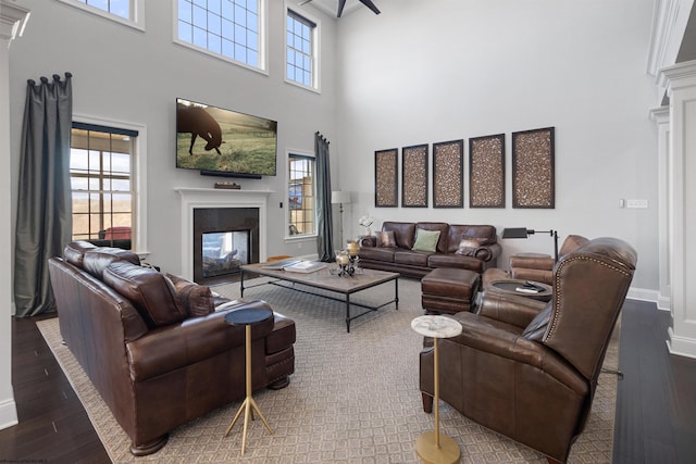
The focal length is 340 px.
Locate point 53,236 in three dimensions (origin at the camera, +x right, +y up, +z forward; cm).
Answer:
(-345, -5, 403)

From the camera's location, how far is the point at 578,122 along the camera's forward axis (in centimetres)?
492

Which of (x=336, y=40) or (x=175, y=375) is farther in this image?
(x=336, y=40)

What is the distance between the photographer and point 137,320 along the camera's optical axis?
5.47 ft

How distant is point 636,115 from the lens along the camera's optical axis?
14.8 ft

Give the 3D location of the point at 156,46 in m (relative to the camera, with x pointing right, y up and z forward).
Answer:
(-2.80, 2.71, 5.02)

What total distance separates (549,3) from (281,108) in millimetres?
4701

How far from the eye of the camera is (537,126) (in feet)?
17.3

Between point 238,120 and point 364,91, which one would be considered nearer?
point 238,120

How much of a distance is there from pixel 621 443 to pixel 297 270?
3.14 metres

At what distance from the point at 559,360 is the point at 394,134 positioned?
6001 millimetres

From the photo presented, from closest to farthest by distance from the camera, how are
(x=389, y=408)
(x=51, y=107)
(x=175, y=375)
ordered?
1. (x=175, y=375)
2. (x=389, y=408)
3. (x=51, y=107)

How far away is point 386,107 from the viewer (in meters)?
7.05

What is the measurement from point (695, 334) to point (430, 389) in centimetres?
255

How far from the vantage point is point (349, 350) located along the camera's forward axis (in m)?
2.95

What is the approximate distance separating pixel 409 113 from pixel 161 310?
6.04 meters

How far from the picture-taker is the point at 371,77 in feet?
23.8

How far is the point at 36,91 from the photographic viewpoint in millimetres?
3938

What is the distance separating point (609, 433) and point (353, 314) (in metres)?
2.40

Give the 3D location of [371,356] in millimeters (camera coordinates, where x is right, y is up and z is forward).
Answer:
(192, -1025, 2818)

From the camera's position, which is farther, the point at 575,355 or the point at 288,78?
the point at 288,78

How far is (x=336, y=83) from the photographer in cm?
791

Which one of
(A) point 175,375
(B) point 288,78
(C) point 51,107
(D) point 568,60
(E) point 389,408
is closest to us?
(A) point 175,375
